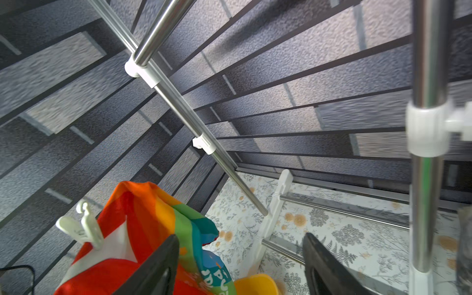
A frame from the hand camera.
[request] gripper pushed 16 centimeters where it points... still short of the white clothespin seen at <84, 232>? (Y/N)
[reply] N
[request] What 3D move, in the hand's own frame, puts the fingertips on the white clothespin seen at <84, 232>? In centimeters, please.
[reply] 18.9 centimeters left, 8.7 centimeters down and 7.3 centimeters forward
